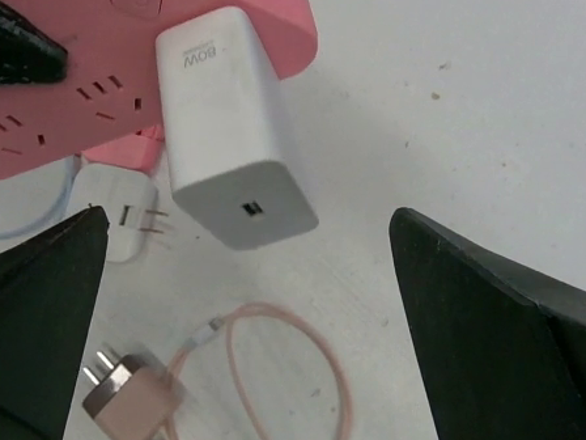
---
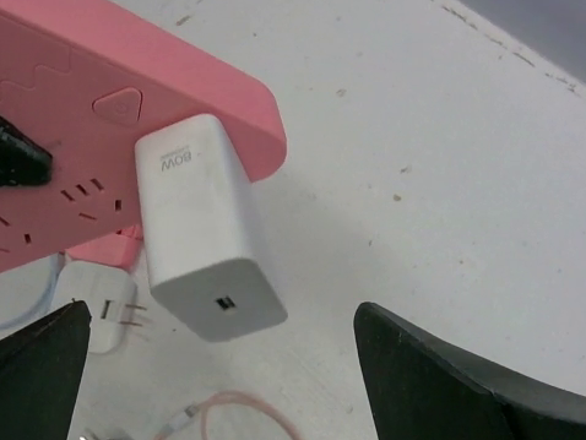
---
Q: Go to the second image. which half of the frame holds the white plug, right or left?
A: Left.
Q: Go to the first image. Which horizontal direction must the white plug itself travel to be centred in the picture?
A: Right.
